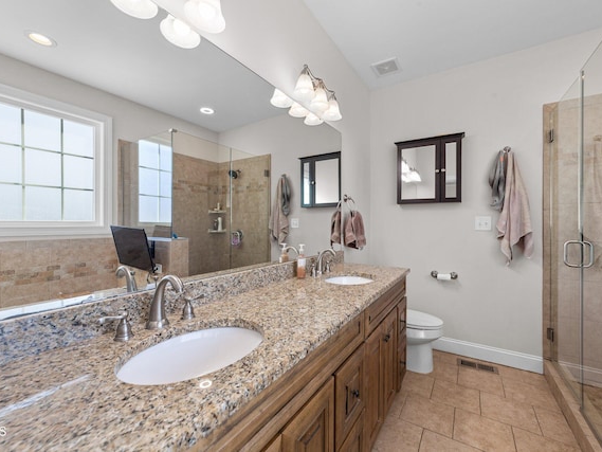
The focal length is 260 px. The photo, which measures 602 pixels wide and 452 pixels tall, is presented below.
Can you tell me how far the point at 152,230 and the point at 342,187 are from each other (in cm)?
151

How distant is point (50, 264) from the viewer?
28.2 inches

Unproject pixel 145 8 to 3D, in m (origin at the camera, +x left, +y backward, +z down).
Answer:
(0.52, -0.90, -0.73)

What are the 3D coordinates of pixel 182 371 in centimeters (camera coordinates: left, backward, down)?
(33, -76, 41)

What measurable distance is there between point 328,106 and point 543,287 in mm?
2152

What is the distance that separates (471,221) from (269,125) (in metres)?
1.89

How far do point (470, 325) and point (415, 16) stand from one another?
8.07 ft

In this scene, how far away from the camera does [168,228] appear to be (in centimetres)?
103

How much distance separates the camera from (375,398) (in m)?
1.27

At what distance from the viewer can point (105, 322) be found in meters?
0.77

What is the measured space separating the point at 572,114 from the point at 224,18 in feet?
7.44

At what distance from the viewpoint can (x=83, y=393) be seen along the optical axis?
515mm

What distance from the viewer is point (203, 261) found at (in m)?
1.16

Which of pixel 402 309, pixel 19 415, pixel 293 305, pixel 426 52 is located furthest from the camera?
pixel 426 52

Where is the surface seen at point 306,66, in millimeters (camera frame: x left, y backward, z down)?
(-38, -1672, -1018)

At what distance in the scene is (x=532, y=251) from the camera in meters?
1.98

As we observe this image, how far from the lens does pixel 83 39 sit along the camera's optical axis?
0.78m

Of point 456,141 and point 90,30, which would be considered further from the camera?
point 456,141

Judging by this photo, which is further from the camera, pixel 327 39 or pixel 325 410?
pixel 327 39

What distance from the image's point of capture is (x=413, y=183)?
8.01ft

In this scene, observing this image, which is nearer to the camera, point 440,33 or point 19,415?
point 19,415

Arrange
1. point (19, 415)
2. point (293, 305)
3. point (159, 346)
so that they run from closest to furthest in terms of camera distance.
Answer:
point (19, 415), point (159, 346), point (293, 305)

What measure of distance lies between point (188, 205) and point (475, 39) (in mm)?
2403
